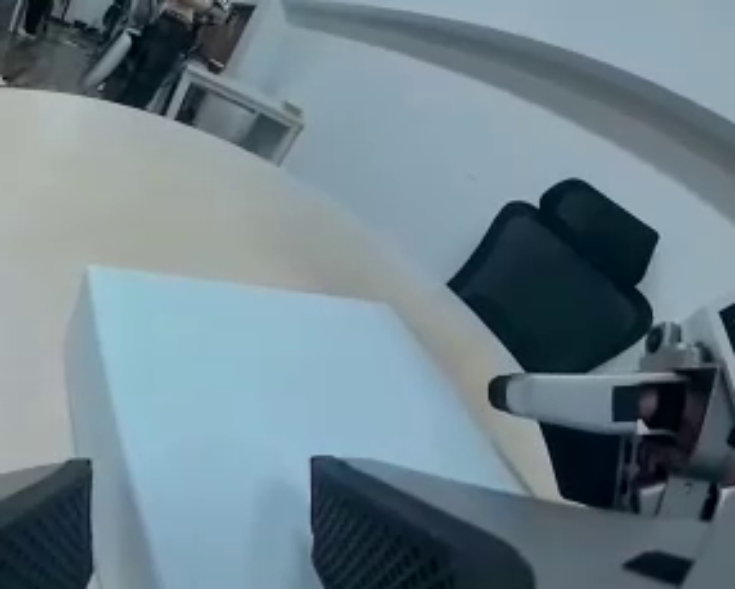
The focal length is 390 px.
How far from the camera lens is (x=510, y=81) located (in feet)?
4.709

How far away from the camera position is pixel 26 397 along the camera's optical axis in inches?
5.22

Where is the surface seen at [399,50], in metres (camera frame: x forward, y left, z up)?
(1.842, -0.237, 1.195)

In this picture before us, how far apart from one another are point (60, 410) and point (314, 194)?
28.88 inches

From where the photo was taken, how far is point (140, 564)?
0.299 feet

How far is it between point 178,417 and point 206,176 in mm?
481

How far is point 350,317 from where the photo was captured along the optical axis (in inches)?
11.19

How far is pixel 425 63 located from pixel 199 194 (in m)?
1.649

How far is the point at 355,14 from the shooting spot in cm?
202.3

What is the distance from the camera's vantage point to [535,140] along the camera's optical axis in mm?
1347

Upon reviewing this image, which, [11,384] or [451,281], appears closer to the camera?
[11,384]

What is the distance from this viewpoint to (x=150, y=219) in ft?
1.080

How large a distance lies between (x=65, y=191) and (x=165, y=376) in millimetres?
259

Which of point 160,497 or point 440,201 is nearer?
point 160,497

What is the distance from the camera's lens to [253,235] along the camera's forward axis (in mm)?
459

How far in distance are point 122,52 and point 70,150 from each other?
1843mm

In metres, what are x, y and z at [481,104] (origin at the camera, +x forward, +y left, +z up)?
(1.505, -0.479, 0.710)

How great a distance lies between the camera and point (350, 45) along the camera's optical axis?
210.3cm

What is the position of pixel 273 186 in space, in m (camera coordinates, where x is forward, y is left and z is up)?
(0.688, 0.162, 0.199)

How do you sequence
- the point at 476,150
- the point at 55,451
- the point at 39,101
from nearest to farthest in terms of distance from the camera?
the point at 55,451 → the point at 39,101 → the point at 476,150

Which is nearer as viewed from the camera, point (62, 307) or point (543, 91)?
point (62, 307)

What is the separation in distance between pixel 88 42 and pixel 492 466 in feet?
21.447

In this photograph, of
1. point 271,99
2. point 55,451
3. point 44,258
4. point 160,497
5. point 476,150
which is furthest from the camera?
point 271,99
